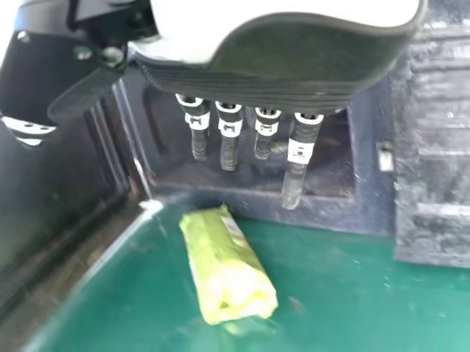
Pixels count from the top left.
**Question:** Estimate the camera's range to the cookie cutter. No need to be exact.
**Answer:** No cookie cutter in view, so I can't say.

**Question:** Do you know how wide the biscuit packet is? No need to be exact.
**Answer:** 0.05 m

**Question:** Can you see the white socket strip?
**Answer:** no

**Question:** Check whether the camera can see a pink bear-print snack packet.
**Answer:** no

